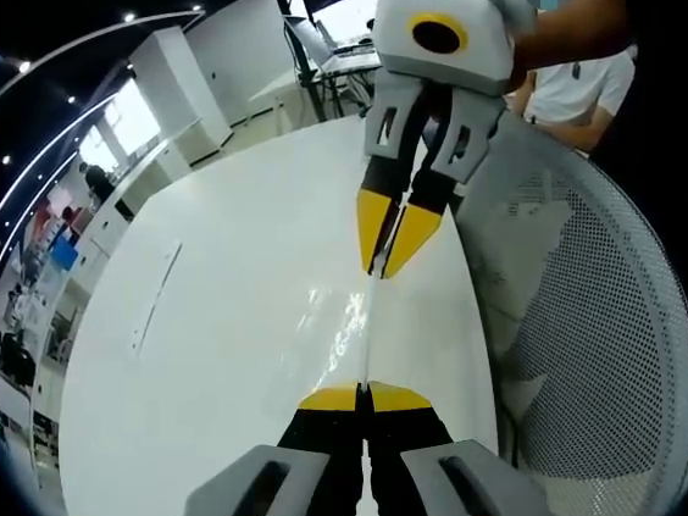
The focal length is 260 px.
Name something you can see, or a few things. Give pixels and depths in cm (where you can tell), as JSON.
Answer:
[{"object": "white table", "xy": [231, 334], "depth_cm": 33.0}, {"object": "grey mesh chair", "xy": [584, 322]}, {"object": "white shirt", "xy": [584, 90]}, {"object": "clear plastic zip bag", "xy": [360, 325]}]

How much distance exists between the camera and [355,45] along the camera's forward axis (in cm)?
118.7

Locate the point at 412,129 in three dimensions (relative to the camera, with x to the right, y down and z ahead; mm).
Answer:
(42, -80, 142)

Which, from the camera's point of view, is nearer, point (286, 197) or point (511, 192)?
point (511, 192)

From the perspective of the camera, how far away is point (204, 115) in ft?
9.963

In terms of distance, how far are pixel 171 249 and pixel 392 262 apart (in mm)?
612

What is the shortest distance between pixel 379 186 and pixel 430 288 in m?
0.178

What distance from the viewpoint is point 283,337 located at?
0.304 meters

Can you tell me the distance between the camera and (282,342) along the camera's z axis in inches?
11.84

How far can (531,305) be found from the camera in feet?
0.666

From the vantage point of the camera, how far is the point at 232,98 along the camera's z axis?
3.698 m

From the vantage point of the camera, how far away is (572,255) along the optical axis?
6.30 inches

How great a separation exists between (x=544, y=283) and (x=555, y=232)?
5.0 centimetres

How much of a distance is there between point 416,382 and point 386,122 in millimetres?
228

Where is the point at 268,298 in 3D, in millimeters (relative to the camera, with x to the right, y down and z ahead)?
(-106, 56, 352)

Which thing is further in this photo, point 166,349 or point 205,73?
point 205,73

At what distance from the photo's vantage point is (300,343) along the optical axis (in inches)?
11.53

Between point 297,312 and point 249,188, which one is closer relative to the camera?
point 297,312
